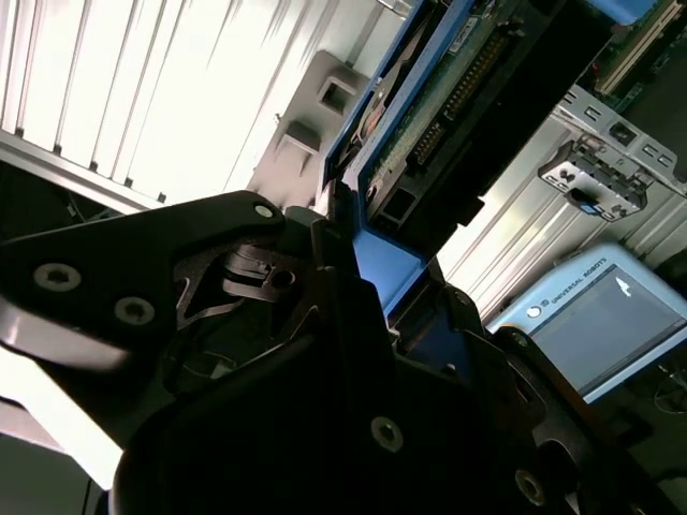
Operator: Estimate the distance between the camera and the surface at (230, 387). (in cm) Answer in JSON.
Robot: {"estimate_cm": 6.8}
Operator: how far between the surface at (68, 407) and the surface at (230, 387)
(in cm) Answer in JSON.
Robot: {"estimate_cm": 2.4}
Operator: Find the depth of the disk at (463, 97). (in cm) Answer in JSON.
Robot: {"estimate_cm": 11.7}
Operator: How far does the surface at (207, 204) sit from the disk at (463, 97), in cm? Answer in JSON.
Robot: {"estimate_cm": 7.5}
Operator: Is the distance from the camera to the surface at (68, 407) greater than the distance to the surface at (200, 175)? Answer in JSON.
Robot: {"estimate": false}
Operator: Between the surface at (152, 278) and the surface at (675, 278), which is nearer the lens? Answer in JSON.
Robot: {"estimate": "surface at (152, 278)"}
Operator: The surface at (207, 204) is further than the surface at (151, 398) by how much, in cm? Answer in JSON.
Robot: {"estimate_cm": 3.2}
